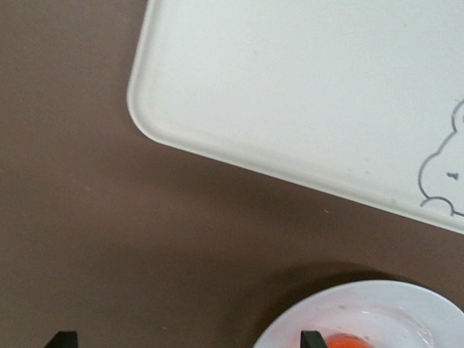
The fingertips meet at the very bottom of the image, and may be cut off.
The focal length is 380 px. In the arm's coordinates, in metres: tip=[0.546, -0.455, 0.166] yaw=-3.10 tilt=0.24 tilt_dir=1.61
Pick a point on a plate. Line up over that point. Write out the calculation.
Plate: pixel (447, 343)
Spot straight below the gripper: (201, 205)
Error right in the picture ≈ 0.221 m
Error up in the picture ≈ -0.127 m
Picture right, in the arm's axes = (cos(yaw), sin(yaw)) = (cos(-3.10), sin(-3.10)) = (-0.999, -0.042)
Picture up, in the arm's axes = (-sin(yaw), cos(yaw)) = (0.042, -0.999)
Move = error right · picture right + error up · picture up = 0.221 · (-0.999, -0.042) + (-0.127) · (0.042, -0.999) = (-0.226, 0.118) m
Goal = tip + move = (0.546, -0.455) + (-0.226, 0.118) = (0.320, -0.337) m
Distance to move = √((-0.226)² + 0.118²) = 0.255 m
Lined up to begin with (within 0.02 m)? 0.255 ≥ 0.02, so no
